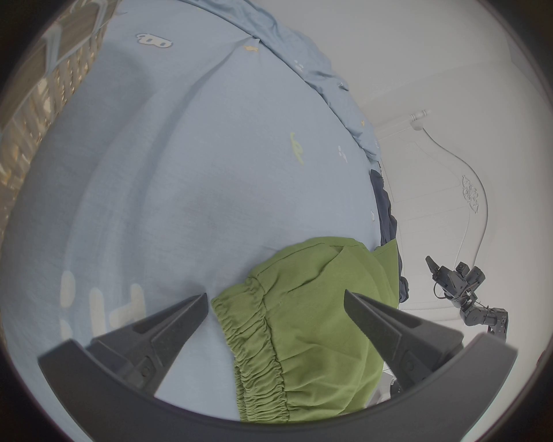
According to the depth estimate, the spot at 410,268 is 26 in from the camera.
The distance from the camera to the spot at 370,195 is 18 in.
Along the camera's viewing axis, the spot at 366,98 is 43 in out.
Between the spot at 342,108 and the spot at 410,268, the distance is 36 in.
